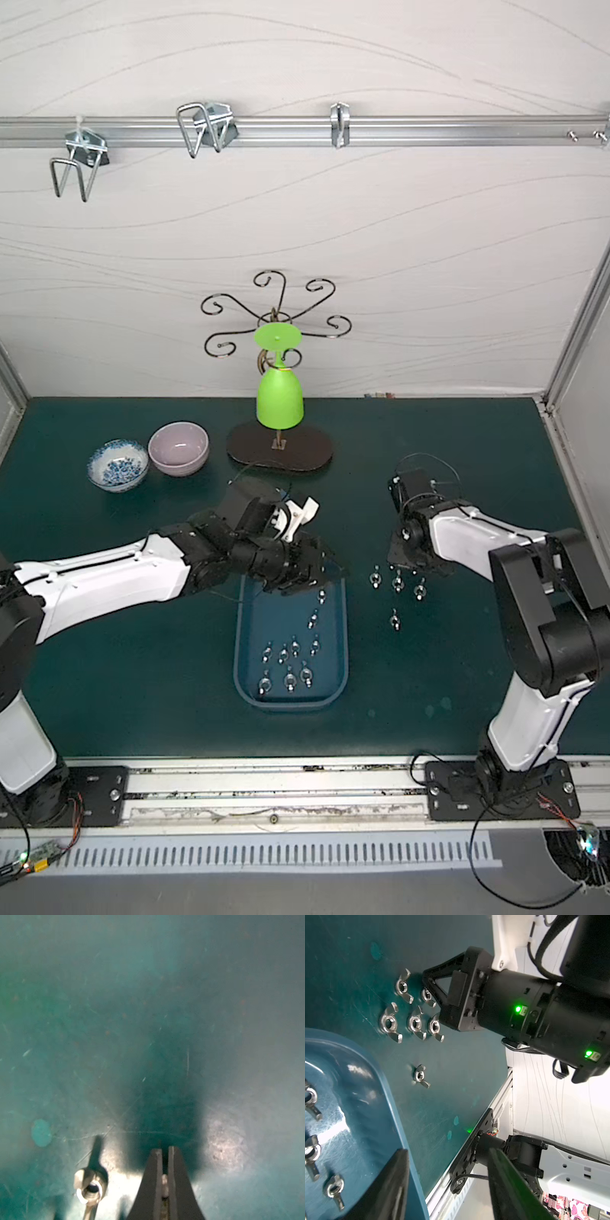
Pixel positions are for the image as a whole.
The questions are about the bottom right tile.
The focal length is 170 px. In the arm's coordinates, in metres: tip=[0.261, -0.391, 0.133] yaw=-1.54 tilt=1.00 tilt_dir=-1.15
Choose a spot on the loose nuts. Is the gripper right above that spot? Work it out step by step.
Loose nuts: pixel (389, 1022)
Where the gripper would land: (362, 1117)
Gap right in the image ≈ 0.050 m
Gap up in the image ≈ 0.081 m
Image right, in the arm's axes = (cos(yaw), sin(yaw)) = (cos(-1.54), sin(-1.54)) = (0.031, -1.000)
Image up, in the arm's axes = (-sin(yaw), cos(yaw)) = (1.000, 0.031)
Move = gap right · image right + gap up · image up = 0.050 · (0.031, -1.000) + 0.081 · (1.000, 0.031) = (0.083, -0.047) m
Goal = tip + move = (0.261, -0.391) + (0.083, -0.047) = (0.344, -0.438) m
Length of the move = √(0.083² + (-0.047)²) = 0.095 m
Lined up (within 0.02 m)? 0.095 ≥ 0.02, so no
